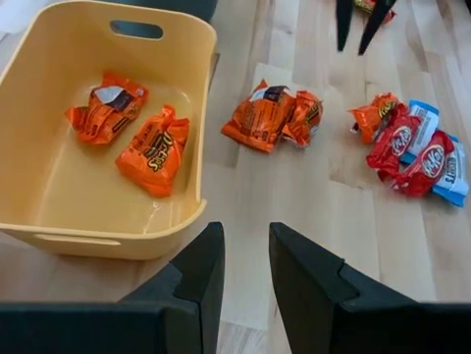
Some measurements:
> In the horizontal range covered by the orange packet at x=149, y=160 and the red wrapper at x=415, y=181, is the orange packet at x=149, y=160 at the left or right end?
left
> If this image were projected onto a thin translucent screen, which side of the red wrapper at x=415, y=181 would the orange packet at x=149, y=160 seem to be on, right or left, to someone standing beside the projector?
left
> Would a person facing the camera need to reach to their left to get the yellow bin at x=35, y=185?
no
